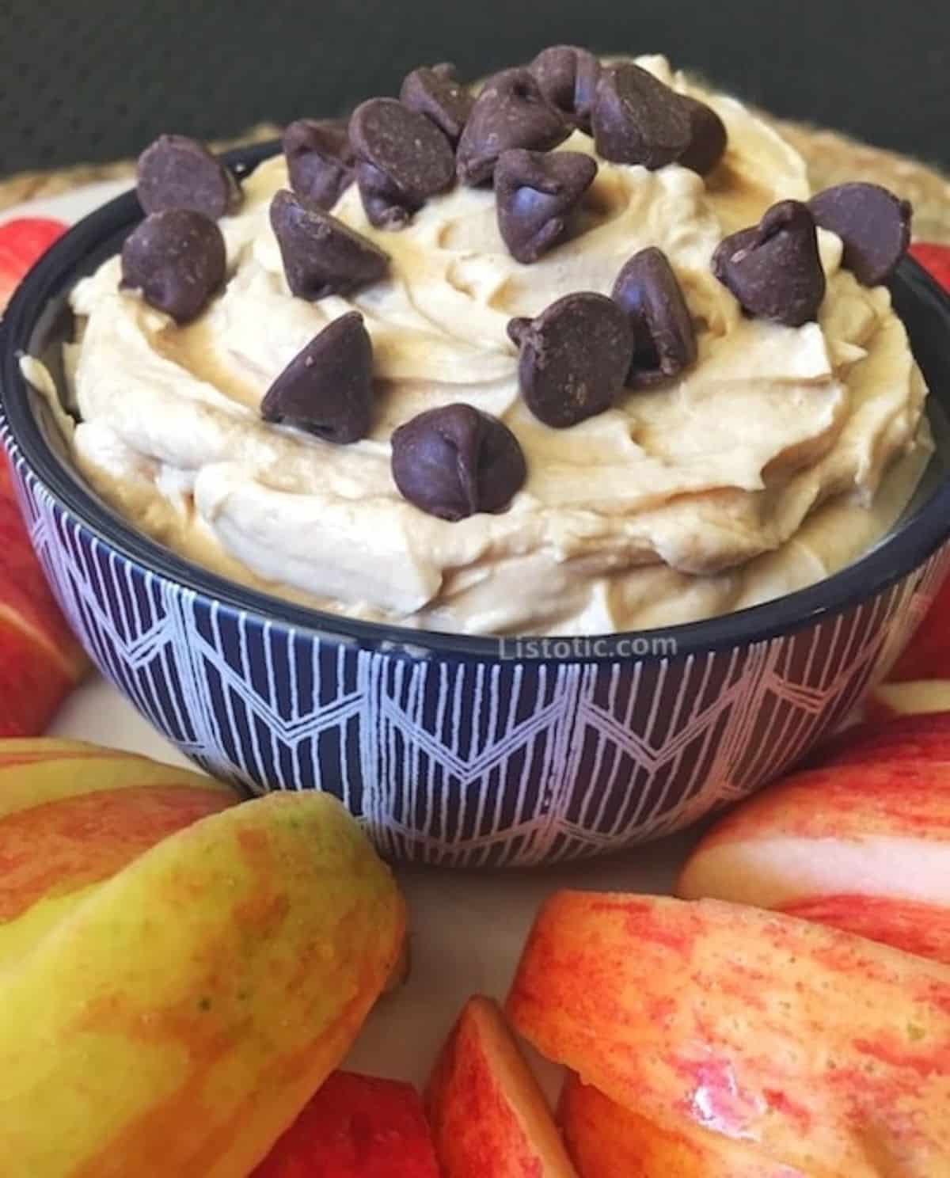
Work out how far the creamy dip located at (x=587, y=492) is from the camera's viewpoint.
7.6 in
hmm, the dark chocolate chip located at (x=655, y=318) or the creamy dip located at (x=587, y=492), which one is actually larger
the creamy dip
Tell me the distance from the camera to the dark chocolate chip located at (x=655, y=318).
7.8 in
